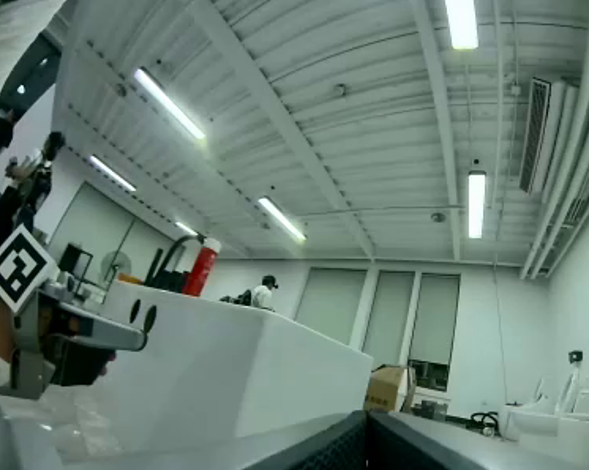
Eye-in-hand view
- What's the straight distance from the surface at <199, 194> over to the surface at <534, 361>?
[A] 1166 cm
[B] 653 cm
- [B] 653 cm
- So is the surface at <442, 183> further from the camera than 160 cm, would you say?
[A] No
[B] Yes
- [B] Yes
- What is the depth value of the surface at <577, 245>?
[A] 166 cm
[B] 758 cm
[C] 78 cm
[D] 355 cm
- [A] 166 cm
